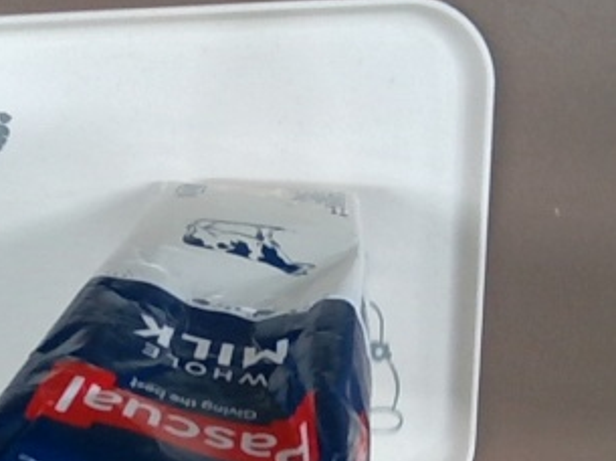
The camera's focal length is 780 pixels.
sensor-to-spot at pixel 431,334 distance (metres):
0.339
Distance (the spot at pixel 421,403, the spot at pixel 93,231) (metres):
0.160
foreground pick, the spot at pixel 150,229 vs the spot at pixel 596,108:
spot at pixel 150,229
